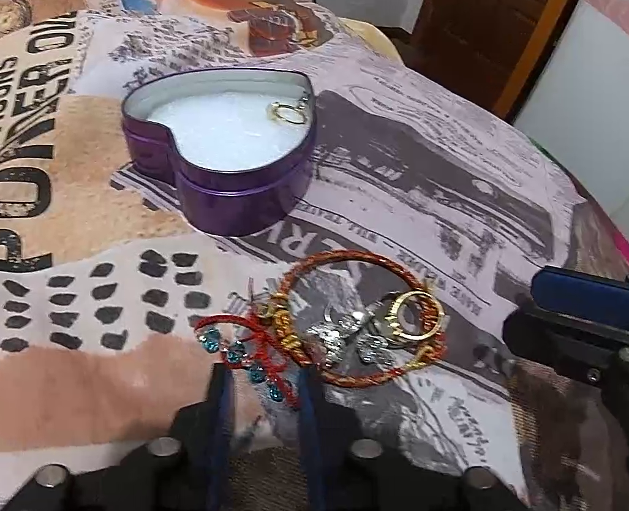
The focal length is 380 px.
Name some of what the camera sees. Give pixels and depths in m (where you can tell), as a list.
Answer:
- purple heart-shaped tin [243, 197]: 0.147 m
- red-gold braided bangle [365, 375]
- printed bedspread [22, 317]: 0.104 m
- small gold ring [284, 113]

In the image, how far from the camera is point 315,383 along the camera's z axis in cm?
10.5

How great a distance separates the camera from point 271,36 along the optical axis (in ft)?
1.069

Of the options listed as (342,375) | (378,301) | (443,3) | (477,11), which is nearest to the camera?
(342,375)

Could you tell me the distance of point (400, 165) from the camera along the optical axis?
8.05 inches

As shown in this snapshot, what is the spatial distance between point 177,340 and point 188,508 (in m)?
0.073

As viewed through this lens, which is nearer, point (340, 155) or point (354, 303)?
point (354, 303)

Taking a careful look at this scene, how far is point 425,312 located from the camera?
0.480ft

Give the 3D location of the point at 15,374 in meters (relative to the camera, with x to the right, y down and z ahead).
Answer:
(-0.091, 0.036, 0.085)

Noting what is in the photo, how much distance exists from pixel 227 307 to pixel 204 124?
0.094 metres

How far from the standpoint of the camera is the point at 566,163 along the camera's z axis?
0.977 m

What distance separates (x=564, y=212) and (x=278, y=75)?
20.9 centimetres

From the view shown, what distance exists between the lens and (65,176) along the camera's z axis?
157mm

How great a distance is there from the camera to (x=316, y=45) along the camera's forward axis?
0.330 m

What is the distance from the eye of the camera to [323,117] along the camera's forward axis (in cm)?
22.4

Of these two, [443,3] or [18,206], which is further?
[443,3]

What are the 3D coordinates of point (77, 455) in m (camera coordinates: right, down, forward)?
(-0.060, 0.051, 0.073)
